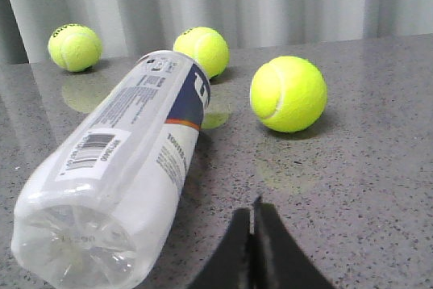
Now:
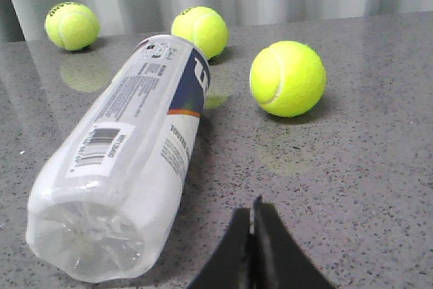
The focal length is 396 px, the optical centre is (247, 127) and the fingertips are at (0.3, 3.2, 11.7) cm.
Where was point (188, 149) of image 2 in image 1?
[185, 160]
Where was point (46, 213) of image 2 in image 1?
[33, 218]
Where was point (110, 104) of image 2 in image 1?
[106, 112]
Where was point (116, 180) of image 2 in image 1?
[108, 184]
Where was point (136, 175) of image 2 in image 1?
[129, 180]
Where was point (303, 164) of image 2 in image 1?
[305, 178]
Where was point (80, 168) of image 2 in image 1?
[71, 171]
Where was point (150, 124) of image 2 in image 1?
[147, 131]
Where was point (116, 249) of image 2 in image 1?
[106, 260]
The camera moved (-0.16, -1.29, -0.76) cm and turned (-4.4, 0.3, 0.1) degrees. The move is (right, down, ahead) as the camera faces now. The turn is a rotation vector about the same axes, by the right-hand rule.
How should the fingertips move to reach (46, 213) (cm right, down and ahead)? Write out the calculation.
Match in image 1: (33, 218)
Lens distortion: small
Corrected for the turn = (33, 218) rotated by (4.4, -0.3, -0.1) degrees = (34, 187)
Shift in y = 187 − 213 = -26 px
Pixels from centre = 187 − 127 = 60 px
Depth = (focal length × move down − pixels from centre × move ahead) / shift = (396 × (-1.29) − 60 × (-0.76)) / (-26) = (-510.84 − (-45.6)) / (-26) = -465.24 / (-26) = 17.9 cm
Right of the camera = (x − centre x) × depth / focal length = (46 − 247) × 17.9 / 396 = -9.1 cm
Down from the camera = (y − centre y) × depth / focal length = (213 − 127) × 17.9 / 396 = 3.9 cm
From the fingertips = (right, down, depth) − fingertips = (-9.1, 3.9, 17.9) − (0.3, 3.2, 11.7) = (-9.4, 0.7, 6.2) cm
If I closed now, would that point be between the fingertips? no
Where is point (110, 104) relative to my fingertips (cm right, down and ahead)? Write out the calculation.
Match in image 1: (106, 112)
Lens distortion: small
Corrected for the turn = (106, 112) rotated by (4.4, -0.3, -0.1) degrees = (103, 82)
Shift in y = 82 − 104 = -22 px
Pixels from centre = 82 − 127 = -45 px
Depth = (focal length × move down − pixels from centre × move ahead) / shift = (396 × (-1.29) − (-45) × (-0.76)) / (-22) = (-510.84 − 34.2) / (-22) = -545.04 / (-22) = 24.8 cm
Right of the camera = (x − centre x) × depth / focal length = (110 − 247) × 24.8 / 396 = -8.6 cm
Down from the camera = (y − centre y) × depth / focal length = (104 − 127) × 24.8 / 396 = -1.4 cm
From the fingertips = (right, down, depth) − fingertips = (-8.6, -1.4, 24.8) − (0.3, 3.2, 11.7) = (-8.9, -4.6, 13.1) cm
If I closed now, would that point be between the fingertips? no
